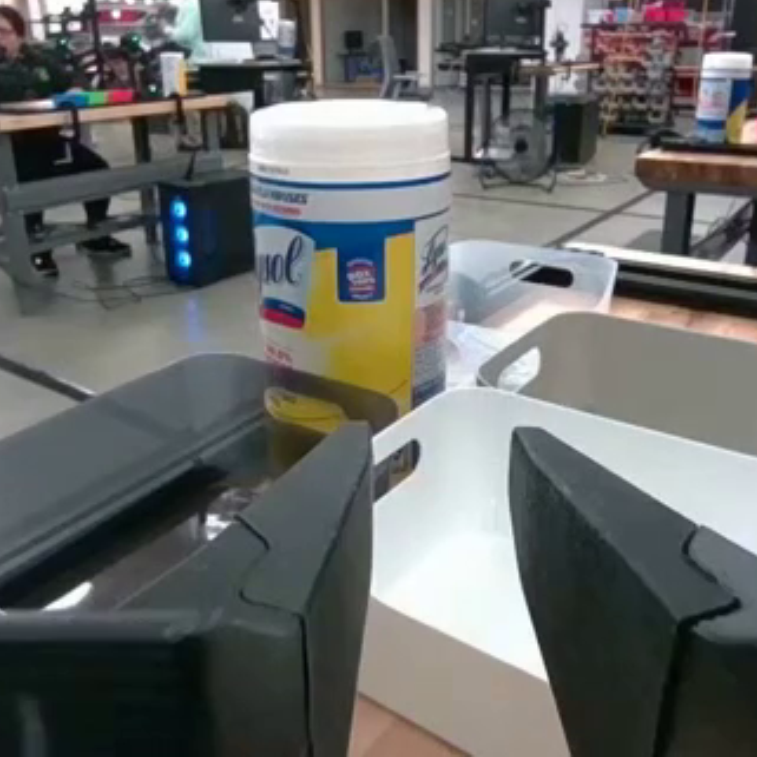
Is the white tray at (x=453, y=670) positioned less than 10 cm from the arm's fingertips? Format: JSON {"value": false}
